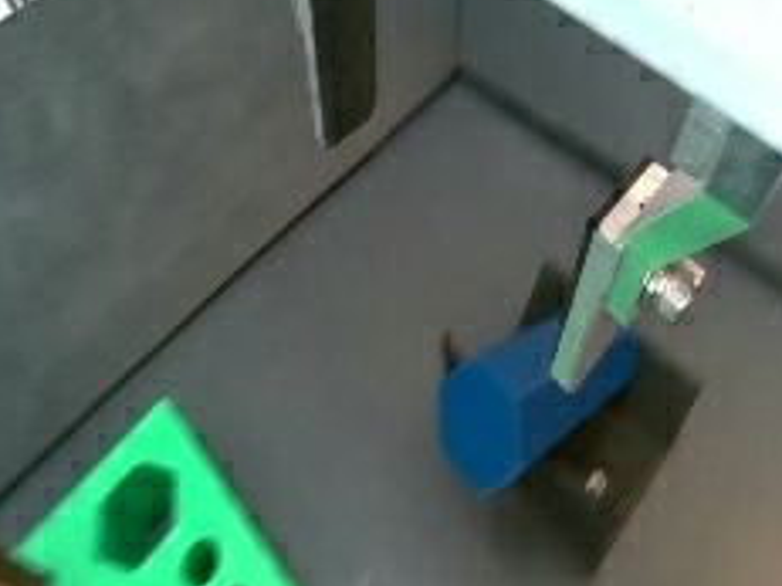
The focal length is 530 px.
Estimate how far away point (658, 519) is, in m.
0.327
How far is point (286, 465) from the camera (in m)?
0.376
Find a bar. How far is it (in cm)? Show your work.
Pixel: (533, 394)
Endpoints: (499, 345), (568, 432)
Size in the image = √((568 − 499)² + (432 − 345)²) = 111 px
Actual size ≈ 5.1 cm
Distance from the camera = focal length × actual size / size in the image = 530 × 5.1 / 111 = 24.4 cm
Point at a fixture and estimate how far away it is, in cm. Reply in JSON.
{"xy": [634, 469], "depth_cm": 33.6}
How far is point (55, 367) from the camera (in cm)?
40.2
